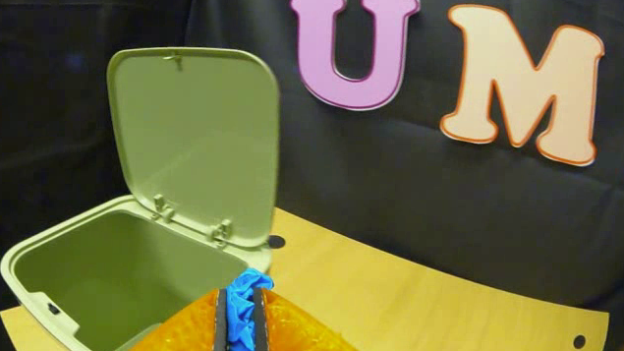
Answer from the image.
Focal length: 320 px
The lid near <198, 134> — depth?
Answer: About 251 millimetres.
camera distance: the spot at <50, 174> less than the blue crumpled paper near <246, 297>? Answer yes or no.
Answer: No.
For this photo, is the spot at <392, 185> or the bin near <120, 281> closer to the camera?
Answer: The bin near <120, 281>.
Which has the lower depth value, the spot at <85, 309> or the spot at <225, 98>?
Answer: The spot at <225, 98>.
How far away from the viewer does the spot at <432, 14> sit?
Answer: About 537 millimetres.
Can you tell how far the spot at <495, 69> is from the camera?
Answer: About 509 millimetres.
